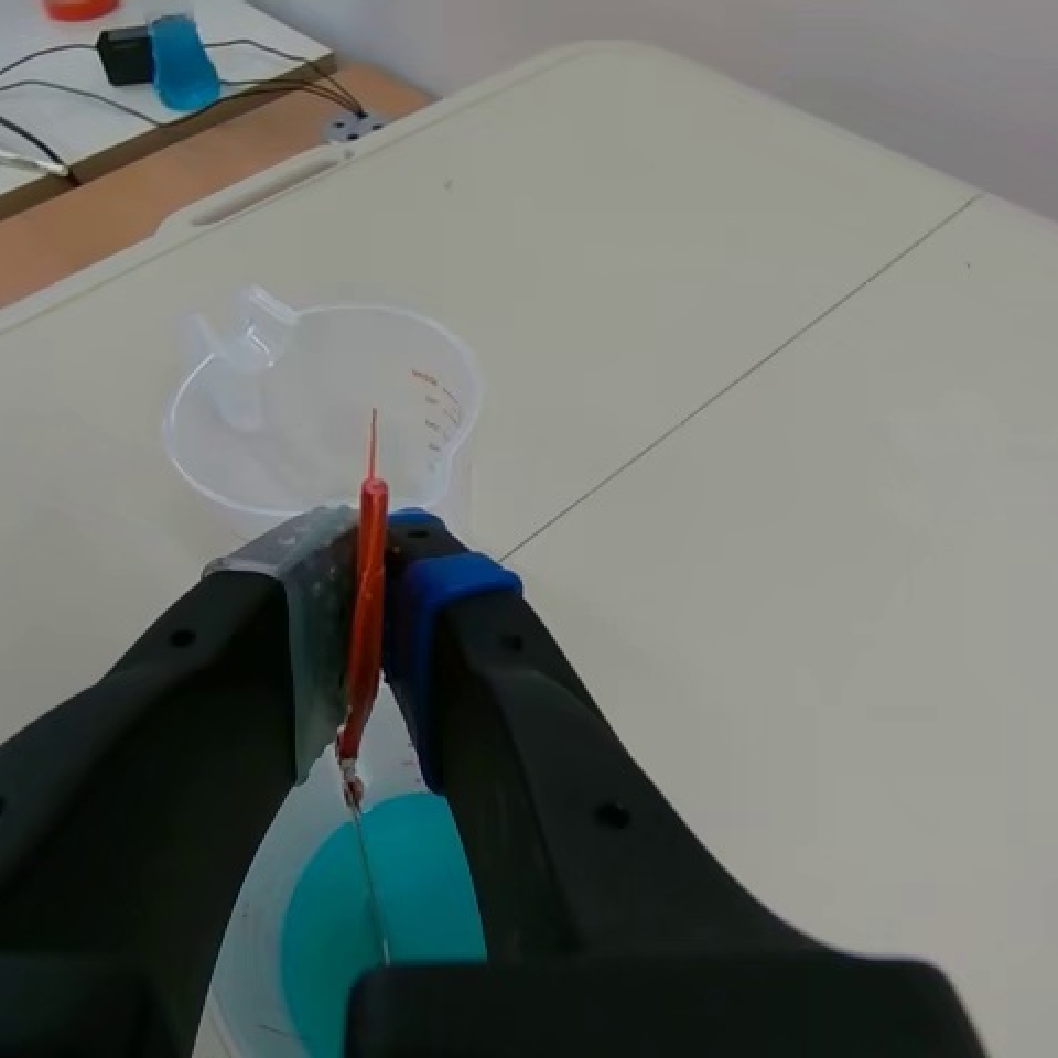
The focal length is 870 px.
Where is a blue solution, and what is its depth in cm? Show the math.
Location: (186, 76)
Edges: (155, 65), (210, 60)
Size in pixels = √((210 − 155)² + (65 − 60)²) = 55 px
Real size ≈ 5.9 cm
Depth = focal length × real size ÷ size in pixels = 870 × 5.9 ÷ 55 = 93.3 cm
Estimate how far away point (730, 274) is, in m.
0.42
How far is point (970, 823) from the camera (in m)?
0.27
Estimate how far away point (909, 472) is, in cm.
34.9
